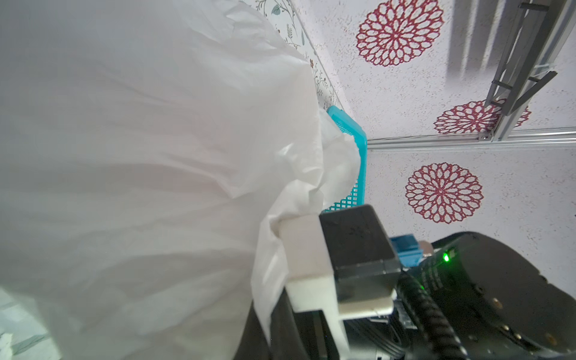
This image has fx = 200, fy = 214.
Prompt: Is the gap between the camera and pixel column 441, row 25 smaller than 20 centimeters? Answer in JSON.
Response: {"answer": false}

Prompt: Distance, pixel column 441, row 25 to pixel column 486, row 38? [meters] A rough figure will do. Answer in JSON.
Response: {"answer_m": 0.10}

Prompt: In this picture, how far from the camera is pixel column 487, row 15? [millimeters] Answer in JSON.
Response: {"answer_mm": 385}

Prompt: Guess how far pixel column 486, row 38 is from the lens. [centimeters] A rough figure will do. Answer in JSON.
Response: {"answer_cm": 42}

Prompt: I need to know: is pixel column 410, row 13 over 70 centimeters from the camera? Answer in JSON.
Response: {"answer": false}

